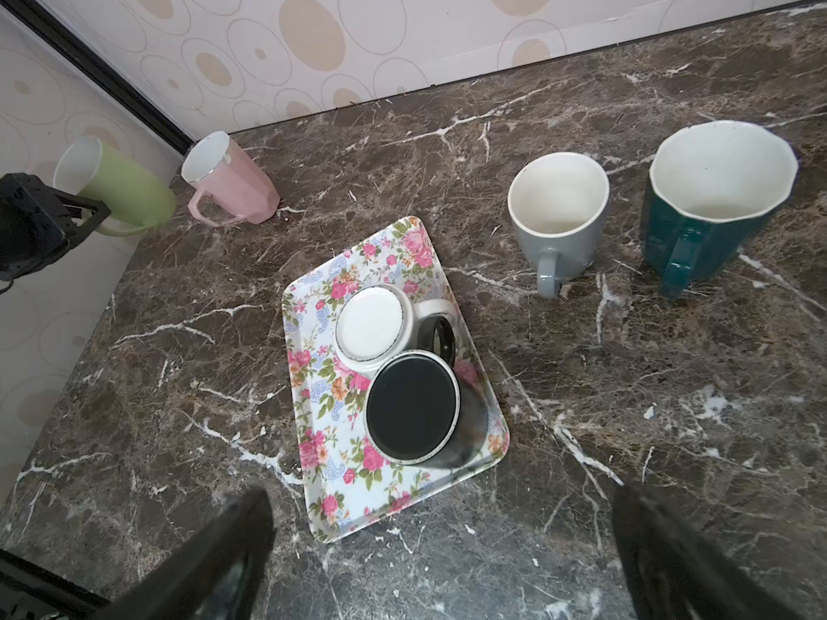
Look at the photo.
Operator: With respect to the gripper's fingertips, which is closer: the grey mug at [558, 193] or the black mug at [422, 410]?
Robot: the black mug
Operator: In the picture, does the path from the grey mug at [558, 193] to the floral tray at [360, 488] go down or up?
Robot: down
Operator: Toward which side of the frame must the grey mug at [558, 193] be moved to get to the floral tray at [360, 488]? Say left or right.
Robot: left
Operator: In reach or out of reach: with a 0.12 m straight-line reach from the fingertips, is the white mug at [378, 323] within reach? (yes/no)
Robot: no
Operator: Would the fingertips undershoot the level of the floral tray at [360, 488] were the gripper moved 0.1 m forward along its axis? (yes/no)
Robot: yes
